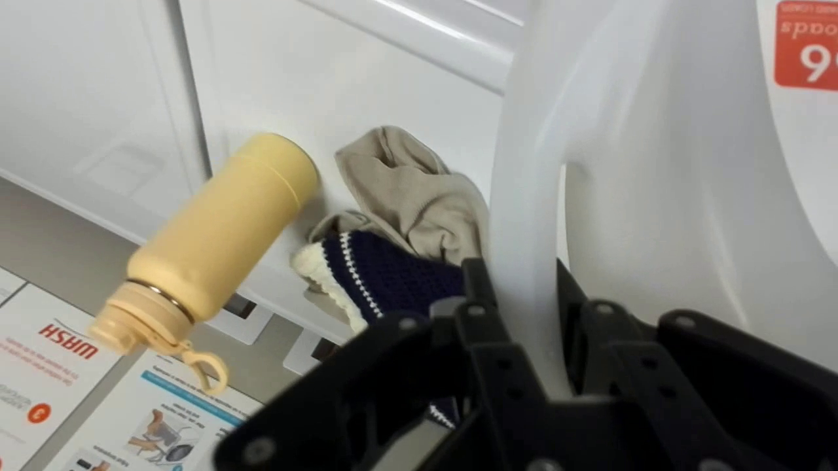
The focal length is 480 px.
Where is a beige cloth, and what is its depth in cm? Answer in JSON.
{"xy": [420, 201], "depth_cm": 47.4}
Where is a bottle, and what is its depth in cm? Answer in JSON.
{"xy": [190, 267], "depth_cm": 44.2}
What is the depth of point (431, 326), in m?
0.123
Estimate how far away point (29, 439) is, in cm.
82.4
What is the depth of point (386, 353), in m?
0.107
